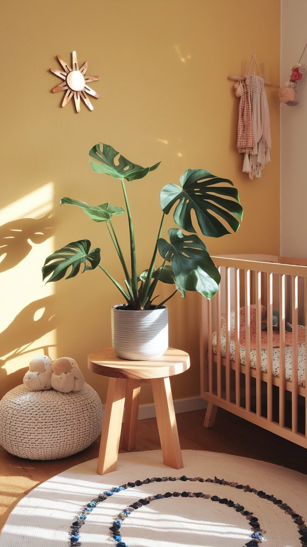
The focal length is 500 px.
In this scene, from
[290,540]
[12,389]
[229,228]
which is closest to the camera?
[290,540]

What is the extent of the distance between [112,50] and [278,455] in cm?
200

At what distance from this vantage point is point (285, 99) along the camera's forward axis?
261cm

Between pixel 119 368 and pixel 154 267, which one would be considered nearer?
pixel 119 368

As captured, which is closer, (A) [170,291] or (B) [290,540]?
(B) [290,540]

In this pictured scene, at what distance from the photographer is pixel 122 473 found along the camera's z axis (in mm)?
1926

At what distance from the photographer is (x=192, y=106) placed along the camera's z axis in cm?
260

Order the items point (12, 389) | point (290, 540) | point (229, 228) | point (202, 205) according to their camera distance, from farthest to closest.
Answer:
1. point (229, 228)
2. point (12, 389)
3. point (202, 205)
4. point (290, 540)

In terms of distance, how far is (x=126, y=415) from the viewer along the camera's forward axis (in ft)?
7.29

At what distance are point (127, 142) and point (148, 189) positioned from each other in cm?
25

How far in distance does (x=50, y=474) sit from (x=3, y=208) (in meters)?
1.14

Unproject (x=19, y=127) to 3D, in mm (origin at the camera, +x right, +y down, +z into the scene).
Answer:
(-595, -651, 2215)

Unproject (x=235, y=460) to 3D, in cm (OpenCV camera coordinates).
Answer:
(34, 77, 205)

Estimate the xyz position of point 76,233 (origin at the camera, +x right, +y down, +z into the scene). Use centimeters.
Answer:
(-37, -19, 238)

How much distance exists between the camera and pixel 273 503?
1701 mm

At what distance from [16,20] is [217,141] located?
1143 mm

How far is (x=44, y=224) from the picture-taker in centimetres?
230

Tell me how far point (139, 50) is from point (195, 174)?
0.98 m

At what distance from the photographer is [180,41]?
2.53 meters

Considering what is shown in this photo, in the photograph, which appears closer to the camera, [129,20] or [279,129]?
[129,20]

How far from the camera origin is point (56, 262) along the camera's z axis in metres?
1.91

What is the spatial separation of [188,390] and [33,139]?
59.5 inches

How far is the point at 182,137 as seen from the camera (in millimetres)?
2590
